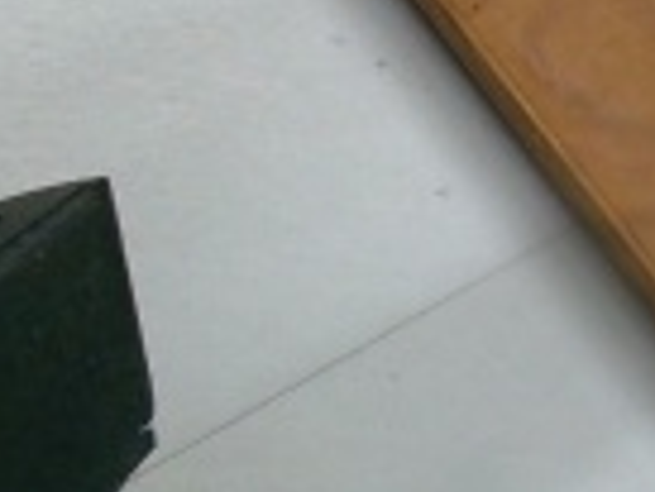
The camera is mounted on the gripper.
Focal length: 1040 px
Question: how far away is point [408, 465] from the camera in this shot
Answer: 17.1 centimetres

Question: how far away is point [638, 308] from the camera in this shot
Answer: 18.7 centimetres

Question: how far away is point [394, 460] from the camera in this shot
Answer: 17.2 centimetres

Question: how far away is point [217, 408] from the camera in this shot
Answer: 17.5 centimetres

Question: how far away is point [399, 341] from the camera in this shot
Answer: 18.2 centimetres

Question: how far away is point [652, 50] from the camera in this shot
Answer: 20.9 centimetres

